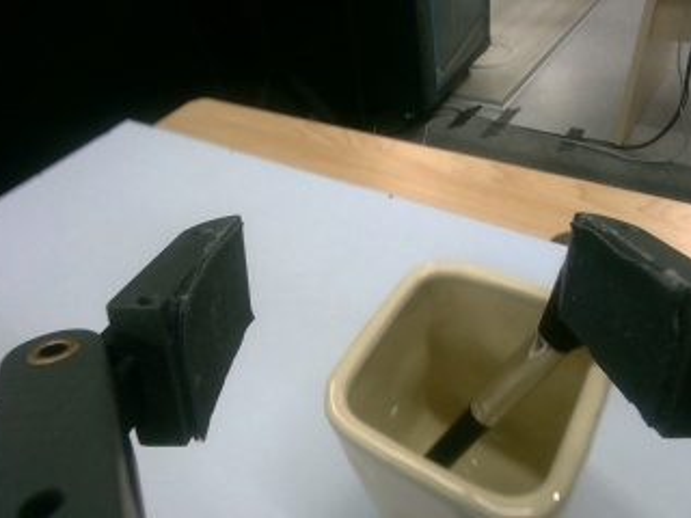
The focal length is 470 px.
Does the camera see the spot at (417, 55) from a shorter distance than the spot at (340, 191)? Nope.
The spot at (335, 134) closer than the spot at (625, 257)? Nope.
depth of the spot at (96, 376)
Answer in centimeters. 6.4
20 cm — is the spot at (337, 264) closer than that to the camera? Nope.
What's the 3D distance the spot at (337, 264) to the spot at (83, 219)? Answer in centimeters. 27.5
